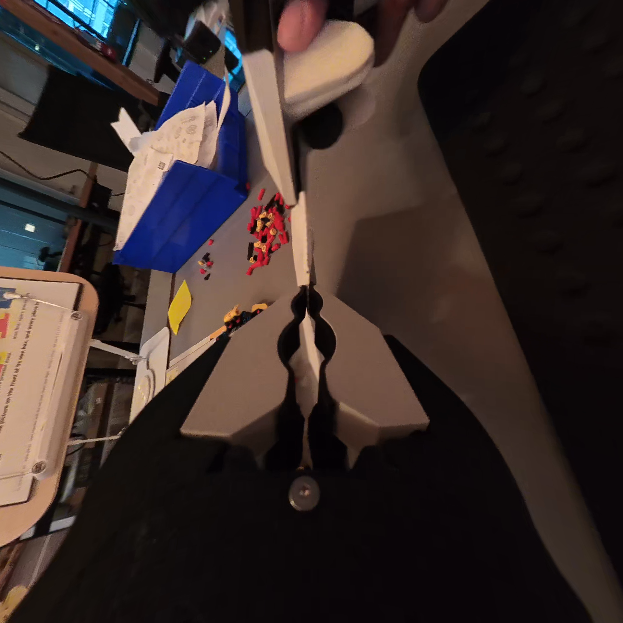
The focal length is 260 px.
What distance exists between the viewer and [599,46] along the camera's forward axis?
122mm

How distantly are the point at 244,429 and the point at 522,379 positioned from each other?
14.0cm

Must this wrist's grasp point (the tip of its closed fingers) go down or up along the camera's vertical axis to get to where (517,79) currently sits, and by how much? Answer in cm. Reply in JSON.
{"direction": "up", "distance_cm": 11.4}

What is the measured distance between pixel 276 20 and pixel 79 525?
184 millimetres

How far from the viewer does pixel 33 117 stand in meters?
0.96

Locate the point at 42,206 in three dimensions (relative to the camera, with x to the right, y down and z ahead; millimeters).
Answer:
(-2202, -863, 2144)

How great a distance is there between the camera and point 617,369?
98 mm

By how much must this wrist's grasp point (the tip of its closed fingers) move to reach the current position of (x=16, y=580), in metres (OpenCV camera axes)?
(-0.337, 0.320, 0.145)

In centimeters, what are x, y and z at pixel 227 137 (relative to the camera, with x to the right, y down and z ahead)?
(-11.8, -24.4, 36.7)

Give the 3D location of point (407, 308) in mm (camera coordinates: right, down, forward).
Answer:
(67, -2, 182)

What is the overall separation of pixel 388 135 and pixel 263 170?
20.3 centimetres

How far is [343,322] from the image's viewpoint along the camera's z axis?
103 mm

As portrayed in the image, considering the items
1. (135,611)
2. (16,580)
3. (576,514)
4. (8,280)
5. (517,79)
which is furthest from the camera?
(8,280)

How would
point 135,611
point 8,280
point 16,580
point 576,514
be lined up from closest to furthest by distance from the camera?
point 135,611 < point 576,514 < point 16,580 < point 8,280

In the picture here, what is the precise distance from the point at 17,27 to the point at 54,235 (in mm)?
3439

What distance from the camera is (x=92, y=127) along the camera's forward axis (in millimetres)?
1059

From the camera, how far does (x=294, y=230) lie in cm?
15.2

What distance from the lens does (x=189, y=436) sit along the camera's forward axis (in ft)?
0.21

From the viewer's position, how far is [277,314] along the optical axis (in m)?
0.11

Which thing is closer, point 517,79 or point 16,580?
point 517,79

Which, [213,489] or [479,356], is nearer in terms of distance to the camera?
[213,489]

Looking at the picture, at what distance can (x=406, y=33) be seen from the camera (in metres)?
0.23

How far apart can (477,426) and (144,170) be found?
0.57 metres

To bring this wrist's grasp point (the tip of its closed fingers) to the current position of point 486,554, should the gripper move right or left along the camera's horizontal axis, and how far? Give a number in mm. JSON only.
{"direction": "right", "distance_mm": 28}

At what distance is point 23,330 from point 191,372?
453 mm

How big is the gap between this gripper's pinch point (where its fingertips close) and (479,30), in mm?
197

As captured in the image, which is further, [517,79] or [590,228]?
[517,79]
